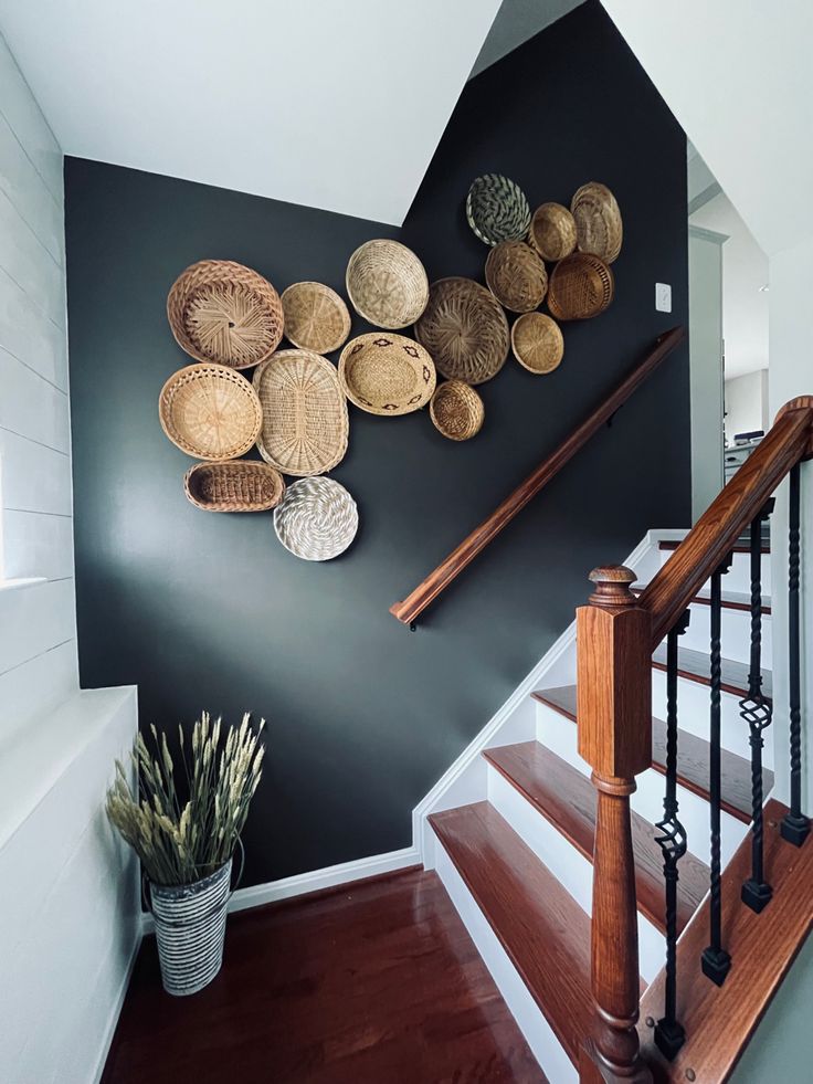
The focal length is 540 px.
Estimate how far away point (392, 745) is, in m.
1.898
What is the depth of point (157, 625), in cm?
165.5
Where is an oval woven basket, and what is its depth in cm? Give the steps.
Position in the image: (301, 413)
Edges: (292, 350), (310, 474)
Size in pixels = sqrt((310 - 292)^2 + (474 - 350)^2) = 125 px
Physical size ≈ 39.7 cm
Depth = focal length * physical size / size in pixels = 540 * 39.7 / 125 = 171.5 cm
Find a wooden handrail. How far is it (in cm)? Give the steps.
Position in the image: (531, 484)
Edges: (399, 619), (682, 327)
Size in pixels = sqrt((682 - 399)^2 + (619 - 327)^2) = 407 px
Physical size ≈ 142.0 cm
Depth = focal length * physical size / size in pixels = 540 * 142.0 / 407 = 188.4 cm
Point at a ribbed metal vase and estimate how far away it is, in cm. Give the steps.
Position in the image: (191, 930)
Edges: (179, 996), (229, 859)
Size in pixels = sqrt((229 - 179)^2 + (996 - 859)^2) = 146 px
Physical size ≈ 39.4 cm
Depth = focal length * physical size / size in pixels = 540 * 39.4 / 146 = 145.7 cm
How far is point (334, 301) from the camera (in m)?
1.752
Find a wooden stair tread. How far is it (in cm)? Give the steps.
Position in the image: (526, 915)
Edges: (464, 807), (590, 1032)
Size in pixels = sqrt((590 - 464)^2 + (1032 - 807)^2) = 258 px
Physical size ≈ 71.1 cm
Depth = focal length * physical size / size in pixels = 540 * 71.1 / 258 = 148.8 cm
